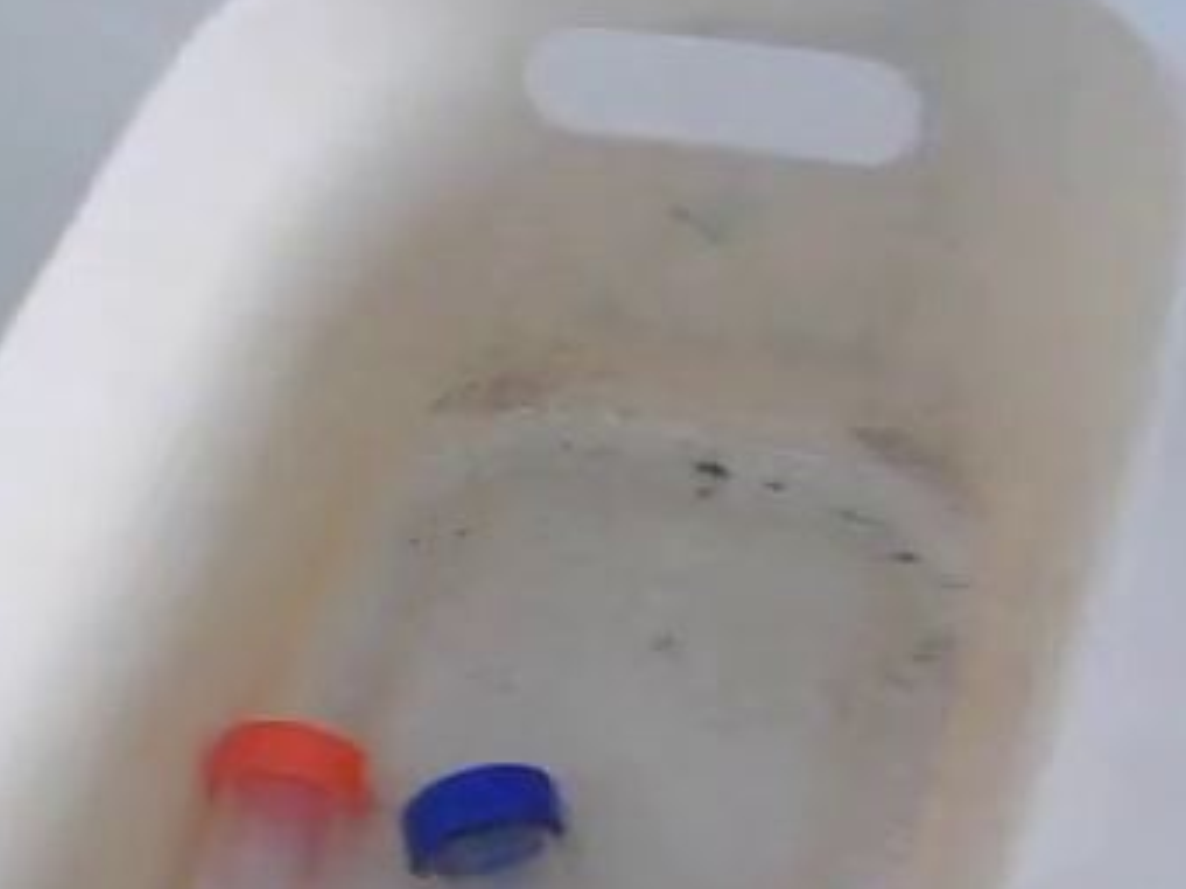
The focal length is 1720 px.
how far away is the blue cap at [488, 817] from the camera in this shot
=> Around 14.1 in.
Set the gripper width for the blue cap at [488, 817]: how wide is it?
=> Around 1.3 in.
